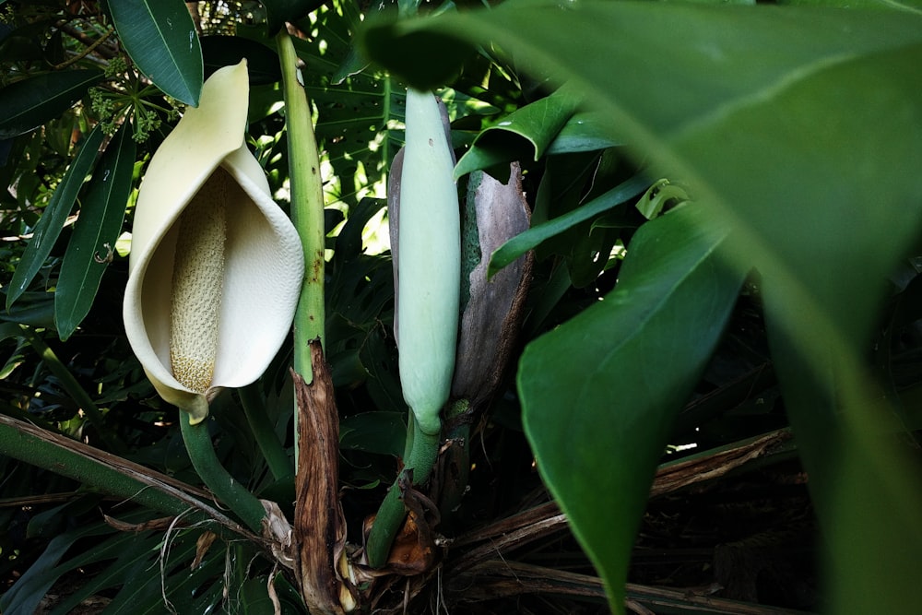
Q: please estimate depth for the green stem near (x=303, y=207)
Answer in cm.
A: about 63.4cm
Q: What's the distance to the narrow pointed leaf near (x=95, y=232) from the camera position, in cm?
A: about 72.9cm
Q: The green stem near (x=303, y=207) from the white petal-like sheath near (x=245, y=245), distance, in cm?
A: about 5.4cm
Q: The surface at (x=254, y=296) or the surface at (x=919, y=167): which one is nearer the camera?
A: the surface at (x=919, y=167)
